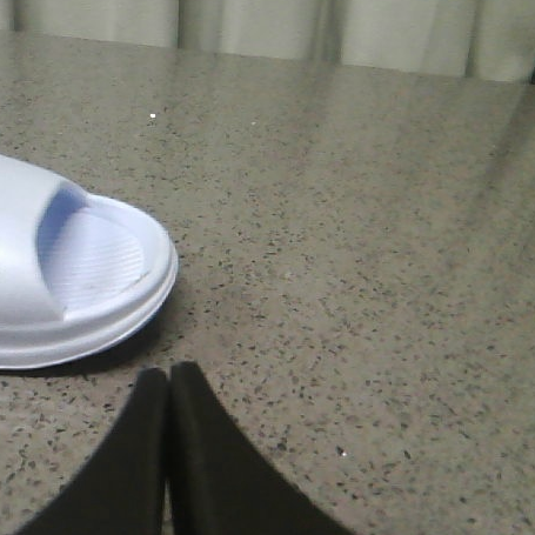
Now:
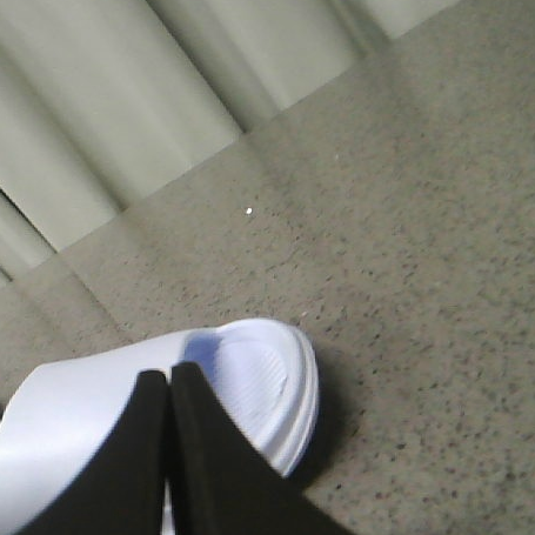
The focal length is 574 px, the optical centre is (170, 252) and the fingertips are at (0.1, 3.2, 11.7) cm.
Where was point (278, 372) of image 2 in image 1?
[135, 264]
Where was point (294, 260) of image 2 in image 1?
[176, 183]
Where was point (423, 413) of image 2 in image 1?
[233, 364]
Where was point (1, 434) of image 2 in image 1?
out of view
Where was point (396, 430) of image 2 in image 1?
[203, 366]
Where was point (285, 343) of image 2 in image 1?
[156, 246]
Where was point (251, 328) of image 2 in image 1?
[126, 214]
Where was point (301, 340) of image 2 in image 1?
[173, 254]
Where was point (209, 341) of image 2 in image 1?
[74, 201]
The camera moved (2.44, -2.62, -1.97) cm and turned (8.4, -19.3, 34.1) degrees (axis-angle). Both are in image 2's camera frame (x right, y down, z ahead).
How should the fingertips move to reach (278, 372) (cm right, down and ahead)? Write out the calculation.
Match in image 1: (135, 264)
Lens distortion: small
With the camera's turn undone = (135, 264) rotated by (-8.4, 19.3, -34.1) degrees = (361, 307)
Parallax in x = 361 - 278 = 83 px
Pixels from centre = 361 - 170 = 191 px
Depth = (focal length * move right - pixels from centre * move ahead) / parallax = (574 * 2.44 - 191 * (-1.97)) / 83 = (1400.56 - (-376.27)) / 83 = 1776.83 / 83 = 21.4 cm
Right of the camera = (x - centre x) * depth / focal length = (278 - 170) * 21.4 / 574 = 4.0 cm
Down from the camera = (y - centre y) * depth / focal length = (372 - 252) * 21.4 / 574 = 4.5 cm
Offset = (right, down, depth) - fingertips = (4.0, 4.5, 21.4) - (0.1, 3.2, 11.7) = (3.9, 1.3, 9.7) cm
Is that point where the fingertips would close? no
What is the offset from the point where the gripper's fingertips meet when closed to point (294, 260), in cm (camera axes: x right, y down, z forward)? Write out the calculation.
Match in image 1: (176, 183)
Lens distortion: small
With the camera's turn undone = (176, 183) rotated by (-8.4, 19.3, -34.1) degrees = (348, 213)
Parallax in x = 348 - 294 = 54 px
Pixels from centre = 348 - 170 = 178 px
Depth = (focal length * move right - pixels from centre * move ahead) / parallax = (574 * 2.44 - 178 * (-1.97)) / 54 = (1400.56 - (-350.66)) / 54 = 1751.22 / 54 = 32.4 cm
Right of the camera = (x - centre x) * depth / focal length = (294 - 170) * 32.4 / 574 = 7.0 cm
Down from the camera = (y - centre y) * depth / focal length = (260 - 252) * 32.4 / 574 = 0.5 cm
Offset = (right, down, depth) - fingertips = (7.0, 0.5, 32.4) - (0.1, 3.2, 11.7) = (6.9, -2.7, 20.7) cm
Is that point where the fingertips would close? no
